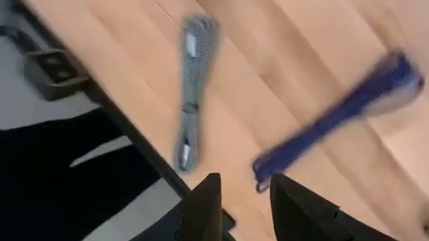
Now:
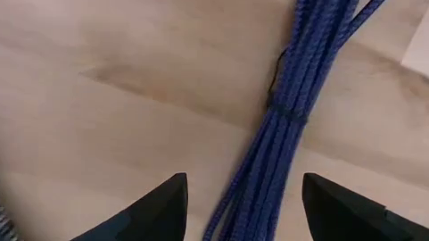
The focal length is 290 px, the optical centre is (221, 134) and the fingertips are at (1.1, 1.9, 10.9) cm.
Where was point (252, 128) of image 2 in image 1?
[302, 126]
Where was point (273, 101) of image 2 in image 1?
[317, 121]
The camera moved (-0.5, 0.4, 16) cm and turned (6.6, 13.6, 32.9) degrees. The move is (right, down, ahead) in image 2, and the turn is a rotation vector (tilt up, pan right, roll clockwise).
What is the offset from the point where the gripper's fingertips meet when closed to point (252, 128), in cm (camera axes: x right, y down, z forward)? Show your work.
In image 1: (302, 126)
Lens distortion: small, but the shift is too small to rely on once the turn is undone
Estimated depth ≈ 12.1 cm
Right of the camera = (x - centre x) × depth / focal length = (252 - 221) × 12.1 / 290 = 1.3 cm
Down from the camera = (y - centre y) × depth / focal length = (128 - 134) × 12.1 / 290 = -0.3 cm
From the fingertips = (right, down, depth) - fingertips = (1.3, -0.3, 12.1) - (1.1, 1.9, 10.9) = (0.2, -2.2, 1.2) cm
Would the fingertips close on that exact spot? no
